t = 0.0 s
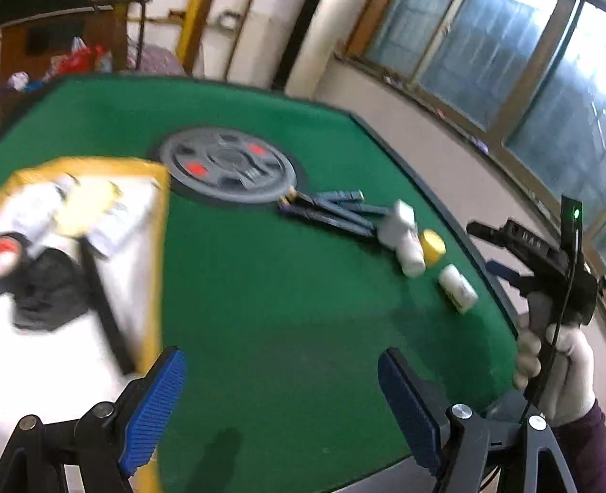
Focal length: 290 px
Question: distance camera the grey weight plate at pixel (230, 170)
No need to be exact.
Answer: ~37 centimetres

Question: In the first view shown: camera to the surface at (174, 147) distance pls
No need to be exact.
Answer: ~37 centimetres

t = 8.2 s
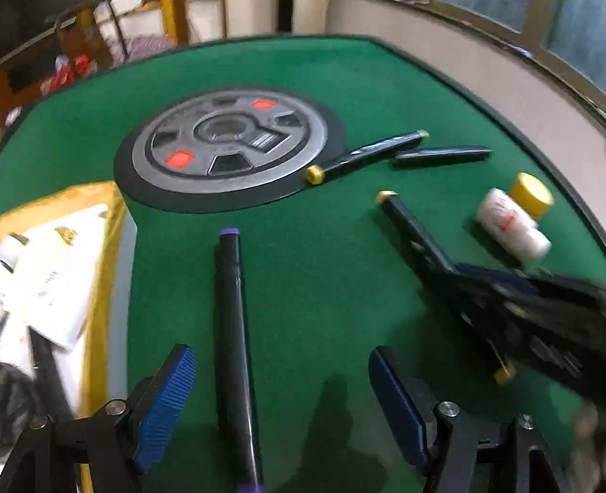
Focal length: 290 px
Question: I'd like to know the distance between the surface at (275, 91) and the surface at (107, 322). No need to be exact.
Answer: ~33 centimetres

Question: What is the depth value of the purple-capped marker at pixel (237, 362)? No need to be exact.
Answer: ~13 centimetres

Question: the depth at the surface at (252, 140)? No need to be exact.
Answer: ~26 centimetres

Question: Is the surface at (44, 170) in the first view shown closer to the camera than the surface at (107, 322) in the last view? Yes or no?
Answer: No

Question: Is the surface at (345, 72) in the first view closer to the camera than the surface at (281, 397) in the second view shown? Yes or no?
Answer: No

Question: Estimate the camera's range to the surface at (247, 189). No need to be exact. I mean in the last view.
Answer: ~22 centimetres

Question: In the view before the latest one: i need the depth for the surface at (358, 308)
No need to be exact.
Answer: ~29 centimetres

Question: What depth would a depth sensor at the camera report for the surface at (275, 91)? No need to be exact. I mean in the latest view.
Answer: ~33 centimetres

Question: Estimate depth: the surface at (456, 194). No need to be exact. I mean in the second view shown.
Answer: ~24 centimetres

